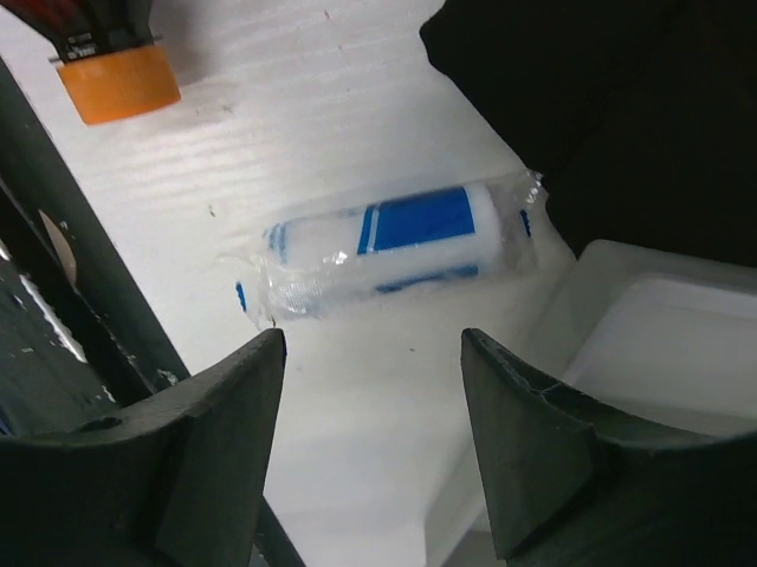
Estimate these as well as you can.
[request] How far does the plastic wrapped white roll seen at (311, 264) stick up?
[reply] It stands 0.028m high.
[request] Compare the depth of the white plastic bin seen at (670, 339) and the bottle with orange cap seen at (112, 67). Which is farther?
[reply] The white plastic bin.
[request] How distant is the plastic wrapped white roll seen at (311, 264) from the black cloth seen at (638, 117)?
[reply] Roughly 0.111m.
